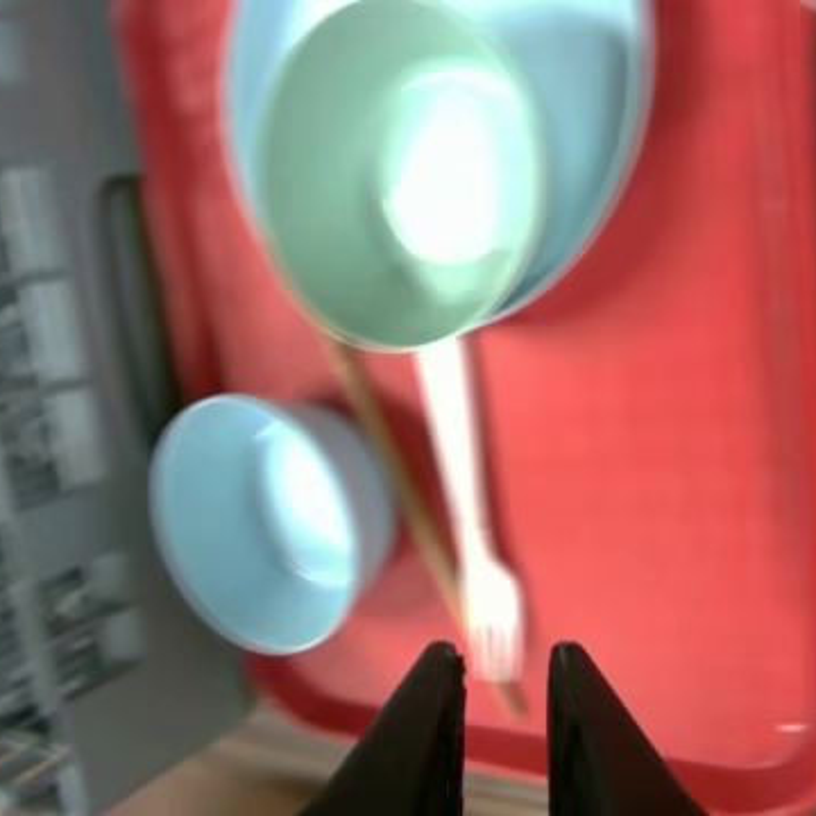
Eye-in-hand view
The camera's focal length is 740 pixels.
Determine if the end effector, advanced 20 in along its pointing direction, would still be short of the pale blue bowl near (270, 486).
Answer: no
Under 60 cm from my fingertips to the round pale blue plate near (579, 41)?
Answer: yes
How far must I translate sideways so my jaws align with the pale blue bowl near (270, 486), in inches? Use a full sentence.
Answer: The lateral move that lines the hand up with the pale blue bowl near (270, 486) is 4.7 in to the left.
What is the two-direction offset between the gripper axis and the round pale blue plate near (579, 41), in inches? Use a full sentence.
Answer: The sideways and vertical offset from the gripper's axis to the round pale blue plate near (579, 41) is 1.0 in to the right and 3.2 in up.
